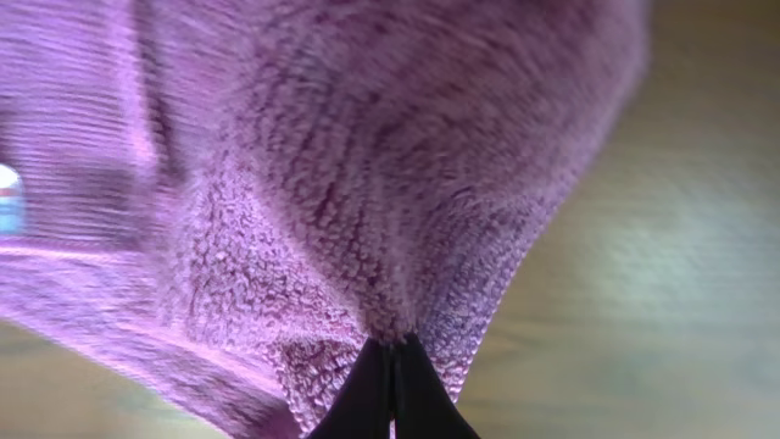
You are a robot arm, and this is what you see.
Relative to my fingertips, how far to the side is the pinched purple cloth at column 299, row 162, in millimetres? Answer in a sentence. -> Centering the tool tip on the pinched purple cloth calls for a sideways translation of 25 mm to the left.
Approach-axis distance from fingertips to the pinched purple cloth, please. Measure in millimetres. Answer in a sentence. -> The fingertips would come level with the pinched purple cloth after a forward move of 37 mm.
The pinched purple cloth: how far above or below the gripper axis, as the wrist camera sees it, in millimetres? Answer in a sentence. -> From the hand camera's perspective, the pinched purple cloth is offset from the gripper centerline by 38 mm up.
